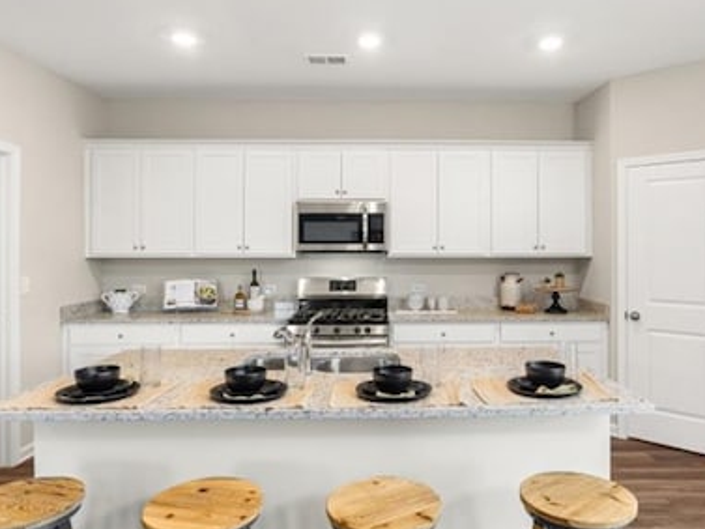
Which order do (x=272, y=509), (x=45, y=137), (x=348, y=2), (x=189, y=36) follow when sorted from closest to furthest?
(x=272, y=509) < (x=348, y=2) < (x=189, y=36) < (x=45, y=137)

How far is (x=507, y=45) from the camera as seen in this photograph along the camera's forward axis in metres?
3.50

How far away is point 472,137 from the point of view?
4824mm

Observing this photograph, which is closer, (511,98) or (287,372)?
(287,372)

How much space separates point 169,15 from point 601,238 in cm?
343

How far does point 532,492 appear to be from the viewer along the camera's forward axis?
1663mm

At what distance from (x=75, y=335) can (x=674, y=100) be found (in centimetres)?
477

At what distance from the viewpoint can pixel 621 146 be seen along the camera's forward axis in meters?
4.03

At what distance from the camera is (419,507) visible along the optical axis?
161cm

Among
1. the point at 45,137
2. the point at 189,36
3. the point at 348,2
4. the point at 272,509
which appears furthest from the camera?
the point at 45,137

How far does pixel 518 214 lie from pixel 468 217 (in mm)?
425

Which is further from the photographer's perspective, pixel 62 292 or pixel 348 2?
pixel 62 292

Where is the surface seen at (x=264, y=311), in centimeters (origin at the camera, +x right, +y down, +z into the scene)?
(-74, 41, 479)

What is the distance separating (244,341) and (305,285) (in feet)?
2.62

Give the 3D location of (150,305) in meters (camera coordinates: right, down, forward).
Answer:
(-1.76, 0.37, 4.98)

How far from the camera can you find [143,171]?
4.69m

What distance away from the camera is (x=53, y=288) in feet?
14.0

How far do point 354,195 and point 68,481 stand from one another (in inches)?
124

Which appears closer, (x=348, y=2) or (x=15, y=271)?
(x=348, y=2)

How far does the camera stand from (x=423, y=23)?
3205 mm

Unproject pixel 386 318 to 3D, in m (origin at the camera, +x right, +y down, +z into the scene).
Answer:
(0.28, 0.44, 4.36)

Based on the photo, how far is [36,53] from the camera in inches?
155

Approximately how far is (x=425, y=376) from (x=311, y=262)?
2802mm
